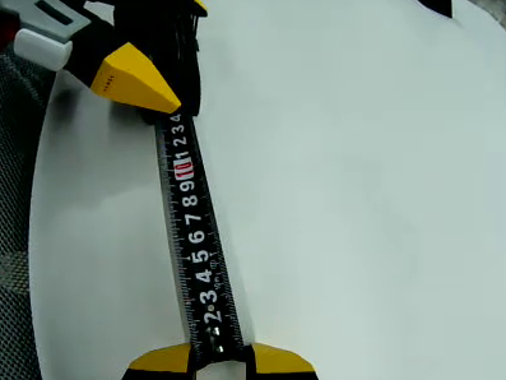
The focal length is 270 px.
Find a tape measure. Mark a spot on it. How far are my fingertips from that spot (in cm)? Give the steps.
Where the fingertips would meet: at (229, 332), depth: about 12.5 cm
Tape measure: at (200, 272), depth: about 12.2 cm
Forward = object depth - fingertip depth = 12.2 - 12.5 = -0.3 cm
Right of the fingertips: about -1.4 cm
Down from the fingertips: about -3.3 cm
Total distance = sqrt(forward^2 + right^2 + down^2) = sqrt((-0.3)^2 + (-1.4)^2 + (-3.3)^2) = 3.6 cm
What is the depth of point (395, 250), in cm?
13.2
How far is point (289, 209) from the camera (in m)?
0.14
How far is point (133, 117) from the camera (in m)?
0.17
